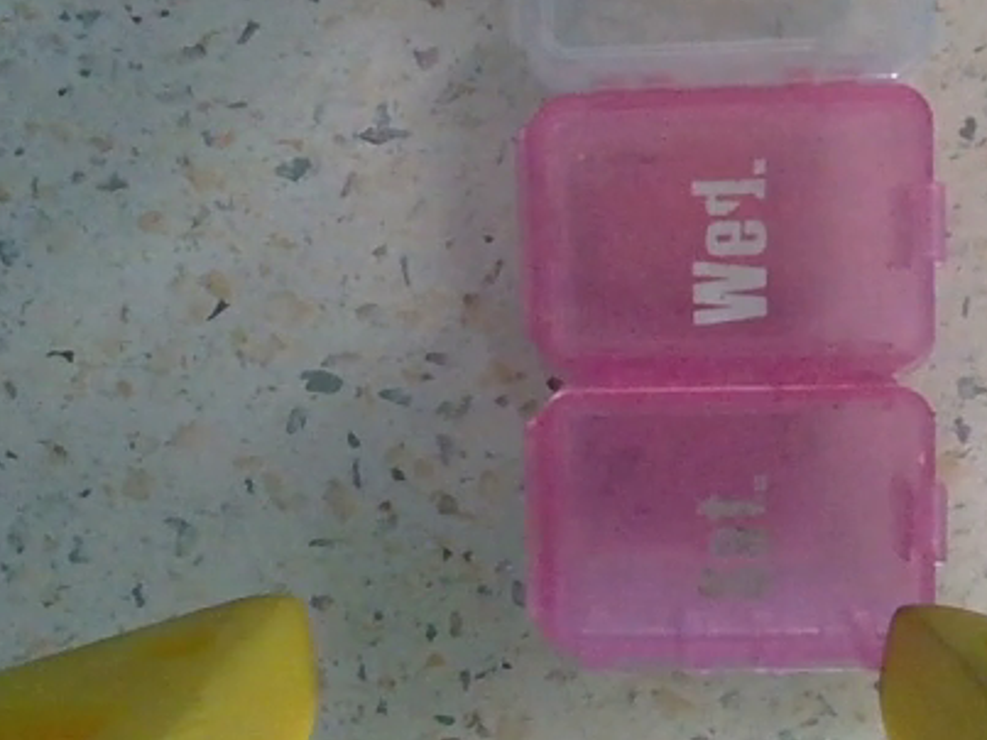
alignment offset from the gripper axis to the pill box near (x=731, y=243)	1.3 cm right, 3.5 cm up
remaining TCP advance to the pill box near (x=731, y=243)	2.0 cm
